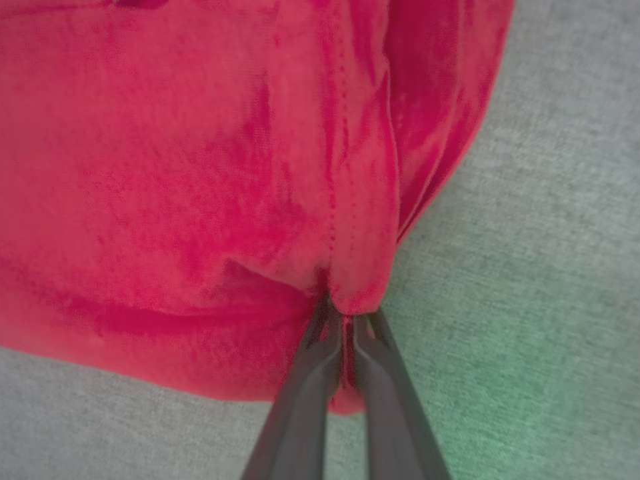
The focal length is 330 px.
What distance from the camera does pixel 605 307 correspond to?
0.266 ft

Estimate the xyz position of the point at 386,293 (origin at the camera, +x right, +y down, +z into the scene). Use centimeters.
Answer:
(1.9, 1.5, 9.1)

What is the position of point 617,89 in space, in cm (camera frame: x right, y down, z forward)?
(7.5, -3.8, 7.6)

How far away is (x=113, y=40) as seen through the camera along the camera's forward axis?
0.096m

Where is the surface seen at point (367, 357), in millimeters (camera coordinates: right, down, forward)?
(10, 25, 71)

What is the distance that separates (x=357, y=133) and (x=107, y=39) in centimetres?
8.0

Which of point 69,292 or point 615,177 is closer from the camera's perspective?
point 615,177

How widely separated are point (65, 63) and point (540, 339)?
159 mm

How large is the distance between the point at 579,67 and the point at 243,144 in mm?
90

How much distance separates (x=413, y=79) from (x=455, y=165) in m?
0.024

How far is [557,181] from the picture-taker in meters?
0.080

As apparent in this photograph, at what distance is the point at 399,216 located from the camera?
85 mm

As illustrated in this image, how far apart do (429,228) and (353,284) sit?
0.99 inches

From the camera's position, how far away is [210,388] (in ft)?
0.331

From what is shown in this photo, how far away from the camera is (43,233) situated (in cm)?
11.0

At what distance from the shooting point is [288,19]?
83 millimetres

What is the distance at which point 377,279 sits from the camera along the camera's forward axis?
86 mm

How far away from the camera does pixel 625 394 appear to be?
0.270 ft

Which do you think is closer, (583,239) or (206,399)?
(583,239)
